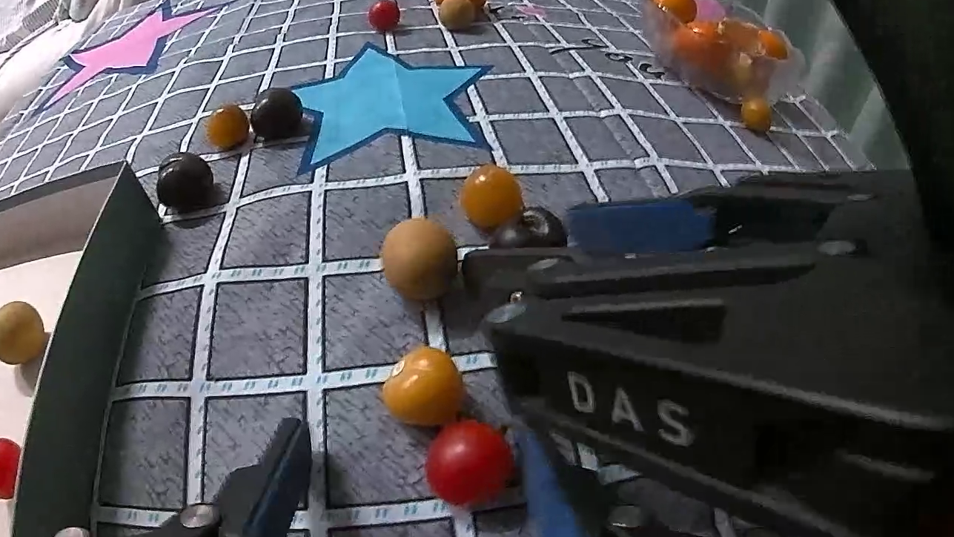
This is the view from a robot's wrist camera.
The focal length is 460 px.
[request] To look directly at the grey grid-patterned cloth near (261, 322), should a person facing the camera head-on turn left or right?
[reply] right
[request] Suppose a robot must pull the grey grid-patterned cloth near (261, 322), not push it, so it lines up with the image centre. Which side of the grey grid-patterned cloth near (261, 322) should the gripper hold, right or left?
[reply] right
